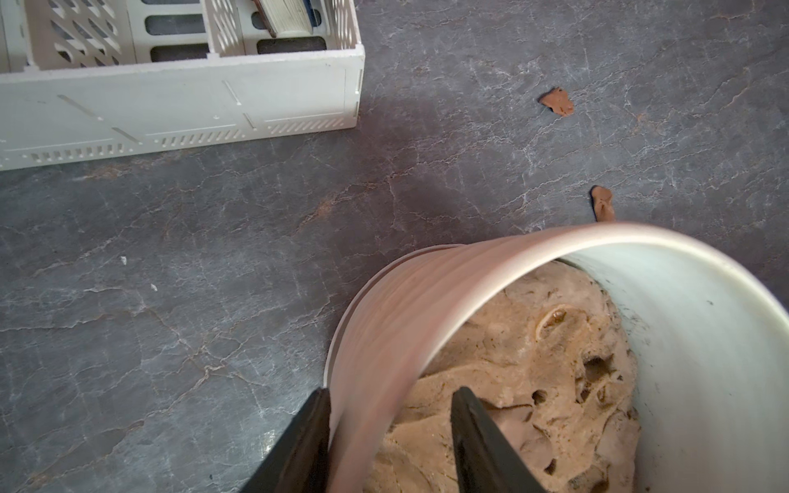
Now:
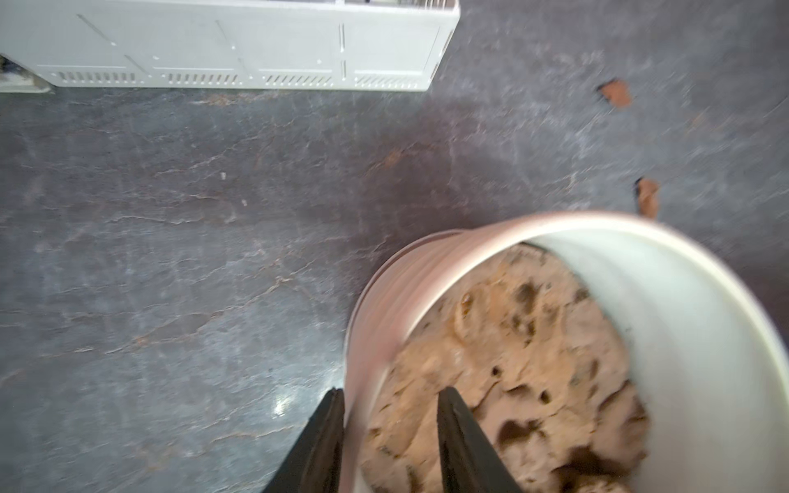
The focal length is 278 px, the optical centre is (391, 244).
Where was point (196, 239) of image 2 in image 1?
[98, 341]
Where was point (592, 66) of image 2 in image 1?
[530, 76]
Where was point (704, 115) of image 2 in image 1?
[647, 112]
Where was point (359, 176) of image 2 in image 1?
[290, 233]
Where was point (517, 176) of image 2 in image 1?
[466, 205]
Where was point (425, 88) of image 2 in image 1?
[354, 124]
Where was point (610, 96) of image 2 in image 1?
[552, 105]
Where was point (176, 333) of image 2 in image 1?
[85, 459]
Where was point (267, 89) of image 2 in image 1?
[167, 151]
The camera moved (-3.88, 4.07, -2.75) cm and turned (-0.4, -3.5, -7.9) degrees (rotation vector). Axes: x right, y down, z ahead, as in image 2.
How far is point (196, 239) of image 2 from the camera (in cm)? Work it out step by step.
Same point in image 1: (98, 341)
Lens distortion: small
With the camera's turn undone = (98, 341) rotated by (0.4, 3.5, 7.9) degrees = (123, 296)
Shift in x = 123 - 196 = -73 px
Pixels from centre = 123 - 391 = -268 px
Depth = (focal length * move right - pixels from centre * move ahead) / shift = (278 * (-3.88) - (-268) * (-2.75)) / (-73) = (-1078.64 - 737) / (-73) = -1815.64 / (-73) = 24.9 cm
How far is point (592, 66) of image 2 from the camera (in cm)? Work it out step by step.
Same point in image 1: (530, 76)
Lens distortion: small, but non-square pixels can throw off triangulation
Depth ~ 30.6 cm
